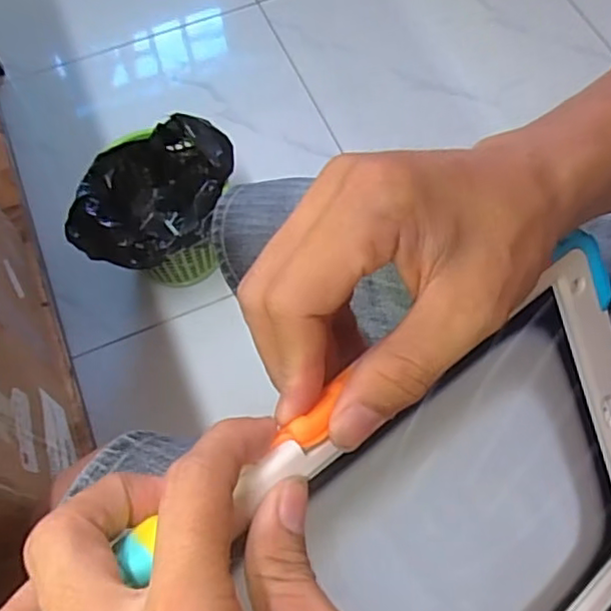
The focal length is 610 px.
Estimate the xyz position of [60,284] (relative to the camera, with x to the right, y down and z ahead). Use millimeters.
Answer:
(-380, -32, 954)

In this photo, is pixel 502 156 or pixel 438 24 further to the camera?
pixel 438 24

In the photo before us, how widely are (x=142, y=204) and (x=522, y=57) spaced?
772mm

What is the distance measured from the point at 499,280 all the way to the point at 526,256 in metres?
0.02

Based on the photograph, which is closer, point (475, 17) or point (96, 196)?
point (96, 196)

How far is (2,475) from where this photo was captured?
0.51 m

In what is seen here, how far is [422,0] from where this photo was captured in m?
1.23

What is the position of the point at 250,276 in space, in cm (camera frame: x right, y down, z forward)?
(-1.9, -1.0, 20.9)

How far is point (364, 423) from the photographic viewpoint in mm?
205

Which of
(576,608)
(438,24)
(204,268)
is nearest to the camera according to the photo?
(576,608)

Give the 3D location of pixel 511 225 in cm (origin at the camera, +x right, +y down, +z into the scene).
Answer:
(6.8, -2.6, 20.2)

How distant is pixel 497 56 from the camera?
1.17 meters

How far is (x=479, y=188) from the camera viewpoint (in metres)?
0.20

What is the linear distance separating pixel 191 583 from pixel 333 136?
1.04 meters

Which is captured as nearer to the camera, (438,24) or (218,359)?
(218,359)

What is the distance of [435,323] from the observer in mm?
198

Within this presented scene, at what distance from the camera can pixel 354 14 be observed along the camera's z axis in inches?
47.40

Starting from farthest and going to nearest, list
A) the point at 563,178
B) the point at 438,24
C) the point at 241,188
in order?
the point at 438,24 > the point at 241,188 > the point at 563,178

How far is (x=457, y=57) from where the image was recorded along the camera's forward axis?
3.840 ft

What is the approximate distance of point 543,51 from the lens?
3.821ft

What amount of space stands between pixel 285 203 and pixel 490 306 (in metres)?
0.33

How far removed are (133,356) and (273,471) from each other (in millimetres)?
794

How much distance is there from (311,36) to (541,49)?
441 mm
